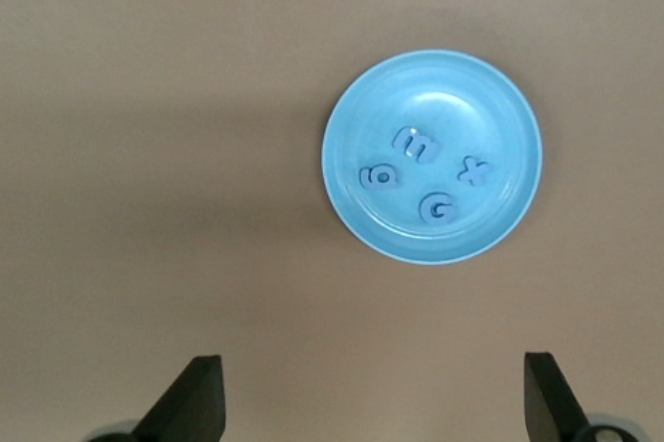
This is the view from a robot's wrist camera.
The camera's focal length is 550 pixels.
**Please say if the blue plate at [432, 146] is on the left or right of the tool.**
Right.

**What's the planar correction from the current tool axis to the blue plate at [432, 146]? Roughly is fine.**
0.04 meters to the right and 0.04 meters up.

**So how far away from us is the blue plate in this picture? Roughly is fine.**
0.51 meters.

